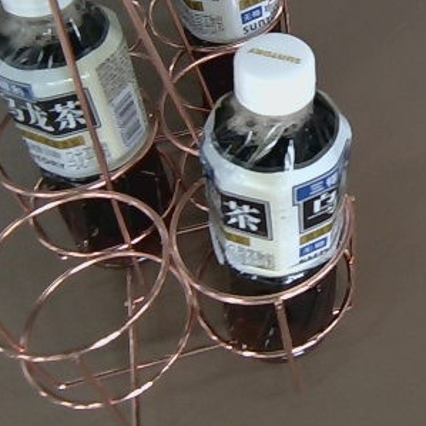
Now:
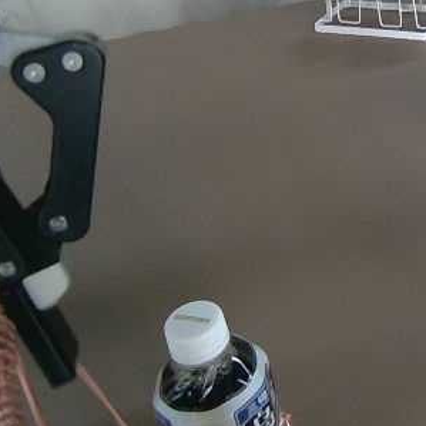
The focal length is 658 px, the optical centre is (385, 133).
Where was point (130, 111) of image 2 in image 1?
out of view
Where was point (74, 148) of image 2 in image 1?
out of view
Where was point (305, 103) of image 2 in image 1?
out of view
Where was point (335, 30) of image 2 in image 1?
out of view
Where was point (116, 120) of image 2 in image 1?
out of view
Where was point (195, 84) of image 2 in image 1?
out of view
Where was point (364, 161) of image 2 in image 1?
out of view
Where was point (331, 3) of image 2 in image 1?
out of view
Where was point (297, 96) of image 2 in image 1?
out of view
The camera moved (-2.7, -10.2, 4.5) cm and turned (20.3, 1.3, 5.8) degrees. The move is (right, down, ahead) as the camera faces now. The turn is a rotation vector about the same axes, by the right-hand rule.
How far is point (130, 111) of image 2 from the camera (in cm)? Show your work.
In image 1: out of view, so can't triangulate
Estimated depth ≈ 102.3 cm
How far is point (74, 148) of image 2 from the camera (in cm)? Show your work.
In image 1: out of view, so can't triangulate
Estimated depth ≈ 18.9 cm
